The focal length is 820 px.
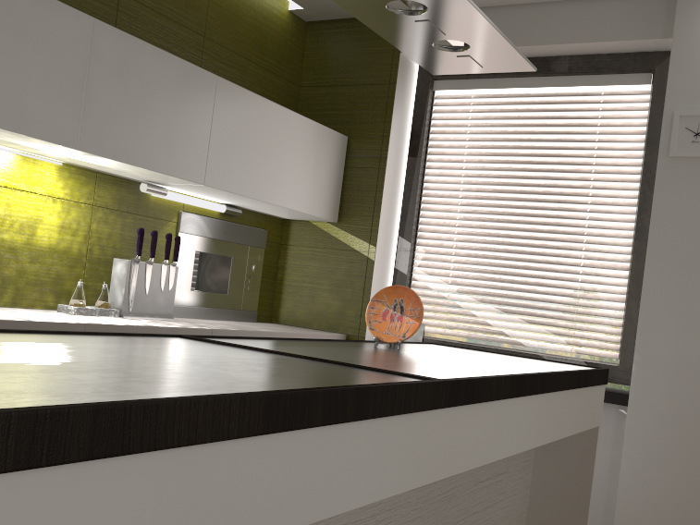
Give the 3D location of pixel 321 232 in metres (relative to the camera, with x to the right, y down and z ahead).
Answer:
(-0.15, -0.15, 4.16)

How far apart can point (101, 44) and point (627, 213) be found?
2298 mm

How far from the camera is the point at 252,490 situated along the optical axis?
3.36 feet

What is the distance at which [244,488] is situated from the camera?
101 centimetres

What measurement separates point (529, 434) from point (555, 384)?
0.21 m

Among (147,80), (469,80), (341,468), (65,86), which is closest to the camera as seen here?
(341,468)

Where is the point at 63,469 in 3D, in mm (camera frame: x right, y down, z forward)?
(-267, 193, 748)

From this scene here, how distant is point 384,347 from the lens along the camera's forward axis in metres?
2.50

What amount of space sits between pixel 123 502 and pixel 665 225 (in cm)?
289

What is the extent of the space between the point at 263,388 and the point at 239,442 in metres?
0.12

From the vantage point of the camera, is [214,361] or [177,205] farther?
[177,205]

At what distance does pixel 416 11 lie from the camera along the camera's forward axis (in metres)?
2.15

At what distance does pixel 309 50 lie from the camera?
14.1 feet

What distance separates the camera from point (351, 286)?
4.05m

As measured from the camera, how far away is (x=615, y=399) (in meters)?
3.36

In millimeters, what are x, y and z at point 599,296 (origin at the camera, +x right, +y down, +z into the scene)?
(1101, 151, 3680)

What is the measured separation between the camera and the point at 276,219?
4.21 metres

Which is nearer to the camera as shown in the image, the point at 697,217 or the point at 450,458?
the point at 450,458

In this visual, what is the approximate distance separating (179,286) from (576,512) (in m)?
1.86

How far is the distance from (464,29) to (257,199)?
1554 mm

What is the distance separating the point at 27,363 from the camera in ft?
3.43

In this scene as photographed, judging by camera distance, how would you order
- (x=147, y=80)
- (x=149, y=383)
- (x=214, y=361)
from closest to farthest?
(x=149, y=383) < (x=214, y=361) < (x=147, y=80)

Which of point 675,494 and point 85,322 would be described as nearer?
point 85,322
